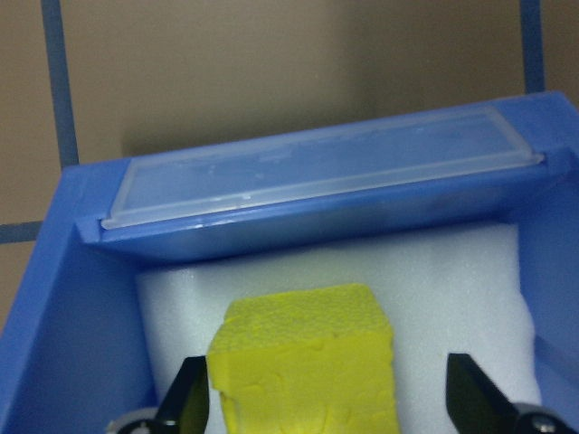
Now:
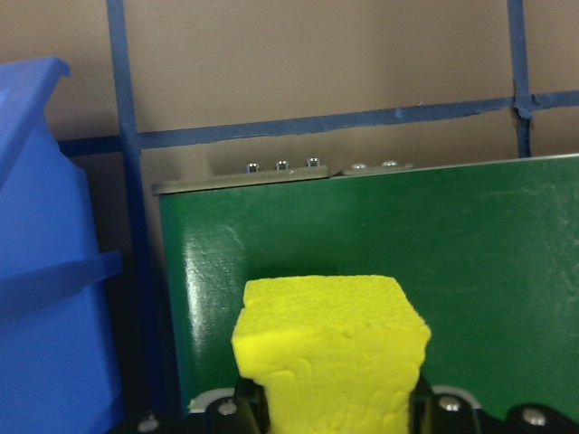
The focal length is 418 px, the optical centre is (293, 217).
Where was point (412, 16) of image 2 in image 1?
out of view
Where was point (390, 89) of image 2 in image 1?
out of view
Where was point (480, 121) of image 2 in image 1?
out of view
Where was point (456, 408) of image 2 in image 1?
on the gripper
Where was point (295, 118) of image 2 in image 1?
out of view
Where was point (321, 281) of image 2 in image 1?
moved
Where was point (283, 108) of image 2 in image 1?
out of view
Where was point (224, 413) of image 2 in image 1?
on the gripper
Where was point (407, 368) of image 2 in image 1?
moved
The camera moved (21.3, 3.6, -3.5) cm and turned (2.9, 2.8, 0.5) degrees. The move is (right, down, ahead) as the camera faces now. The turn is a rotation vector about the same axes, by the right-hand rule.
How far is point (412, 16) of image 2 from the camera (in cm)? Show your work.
Same point in image 1: out of view, so can't triangulate
Depth by eye ≈ 25.5 cm
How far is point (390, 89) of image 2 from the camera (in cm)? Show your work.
Same point in image 1: out of view, so can't triangulate
Depth by eye ≈ 25.6 cm
